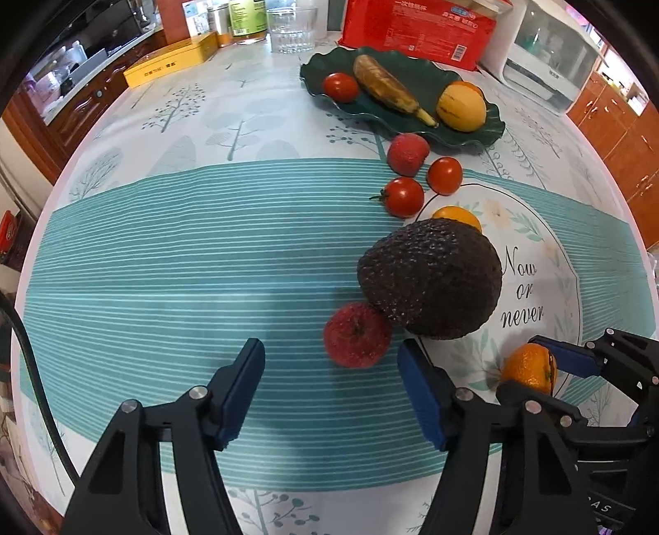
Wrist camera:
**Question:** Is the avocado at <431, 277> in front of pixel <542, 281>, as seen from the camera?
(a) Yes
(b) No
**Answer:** (a)

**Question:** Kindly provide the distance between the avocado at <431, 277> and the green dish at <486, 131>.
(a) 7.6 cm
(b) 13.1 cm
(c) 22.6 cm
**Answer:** (c)

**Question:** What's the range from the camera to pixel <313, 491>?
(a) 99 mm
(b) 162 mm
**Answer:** (a)

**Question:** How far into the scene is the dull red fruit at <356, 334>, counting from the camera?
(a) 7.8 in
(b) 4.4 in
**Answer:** (b)

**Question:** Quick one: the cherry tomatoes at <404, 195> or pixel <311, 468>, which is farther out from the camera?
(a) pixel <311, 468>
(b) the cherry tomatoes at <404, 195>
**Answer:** (b)

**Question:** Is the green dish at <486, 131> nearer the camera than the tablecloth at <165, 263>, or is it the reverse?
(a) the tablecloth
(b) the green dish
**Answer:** (a)

